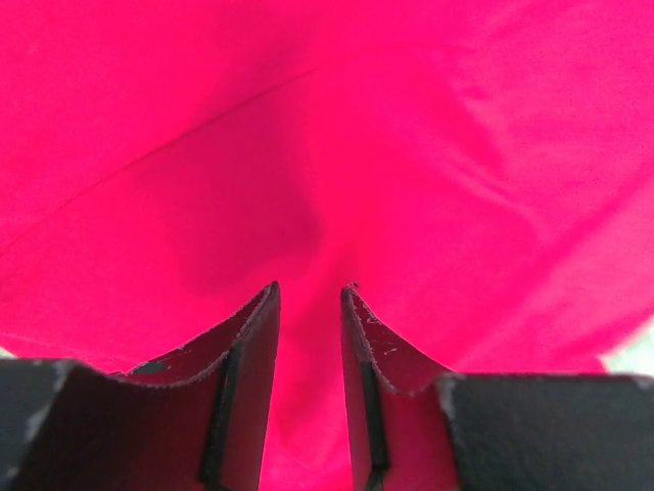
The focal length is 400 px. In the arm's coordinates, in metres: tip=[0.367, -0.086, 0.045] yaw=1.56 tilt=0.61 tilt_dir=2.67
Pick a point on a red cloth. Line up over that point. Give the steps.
Red cloth: pixel (441, 153)
Spot straight below the gripper: (291, 264)
Gap right in the image ≈ 0.071 m
Gap up in the image ≈ 0.046 m
Image right, in the arm's axes = (cos(yaw), sin(yaw)) = (cos(1.56), sin(1.56)) = (0.011, 1.000)
Image up, in the arm's axes = (-sin(yaw), cos(yaw)) = (-1.000, 0.011)
Move = gap right × image right + gap up × image up = 0.071 × (0.011, 1.000) + 0.046 × (-1.000, 0.011) = (-0.045, 0.072) m
Target = tip + move = (0.367, -0.086) + (-0.045, 0.072) = (0.322, -0.014) m
Distance to move = √((-0.045)² + 0.072²) = 0.085 m
Lined up before moving (within 0.02 m)? 0.085 ≥ 0.02, so no
